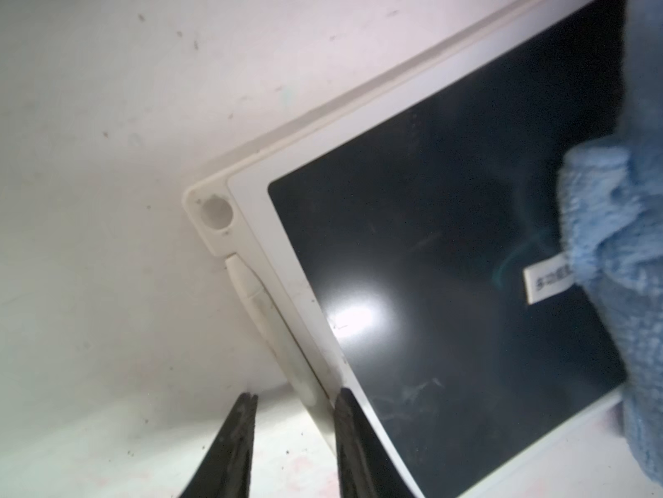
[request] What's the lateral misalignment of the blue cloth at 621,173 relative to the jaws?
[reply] Right 10.2cm.
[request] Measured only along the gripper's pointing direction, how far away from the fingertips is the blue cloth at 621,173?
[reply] 2.5cm.
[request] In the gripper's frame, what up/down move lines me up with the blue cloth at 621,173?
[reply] Up 6.8cm.
